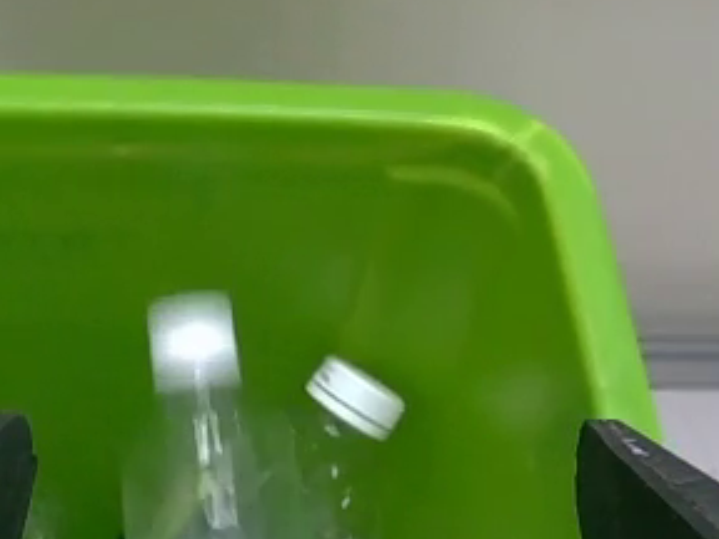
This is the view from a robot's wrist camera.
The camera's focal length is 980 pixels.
What is the distance between the camera and the spot at pixel [280, 395]? Tell me briefly.
It's 432 mm away.
Camera-to-bin located at [53, 121] range? Tell me briefly. Not visible? Then just say null.
Roughly 308 mm from the viewpoint.
how far between the spot at pixel [705, 188] and the spot at pixel [358, 310]
Tell me briefly.
My estimate is 294 mm.
Which lies at the greater depth: the sharper capped bottle or the spot at pixel [413, 175]? Tell me briefly. Not visible? Then just say null.
I think the sharper capped bottle.
